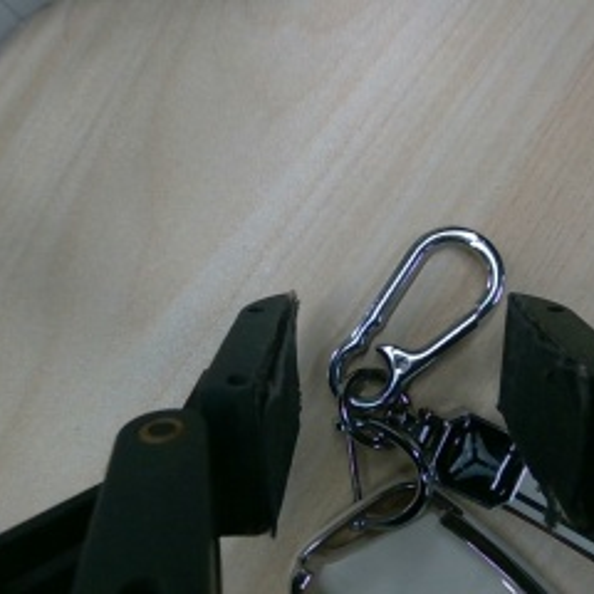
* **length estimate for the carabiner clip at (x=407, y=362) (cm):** 4.6
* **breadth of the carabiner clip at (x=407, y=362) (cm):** 1.9
